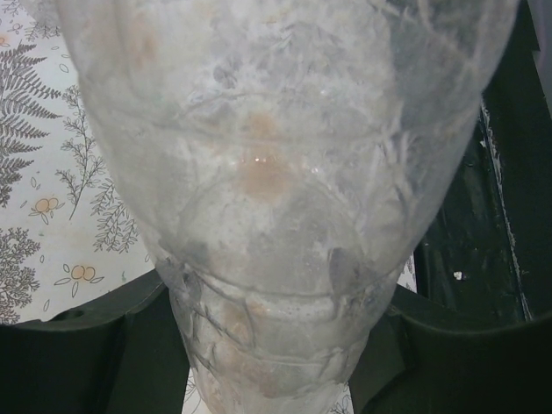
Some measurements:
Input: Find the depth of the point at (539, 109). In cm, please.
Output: Looks like 28.8 centimeters.
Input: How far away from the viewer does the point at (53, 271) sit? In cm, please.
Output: About 23.1 centimeters.
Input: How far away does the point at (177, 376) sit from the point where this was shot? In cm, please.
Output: I'd say 10.9 centimeters.
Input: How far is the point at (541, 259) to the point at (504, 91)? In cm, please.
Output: Best guess: 14.5 centimeters.
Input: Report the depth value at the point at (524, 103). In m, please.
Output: Looks like 0.290 meters.
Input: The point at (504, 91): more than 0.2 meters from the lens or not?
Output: Yes.
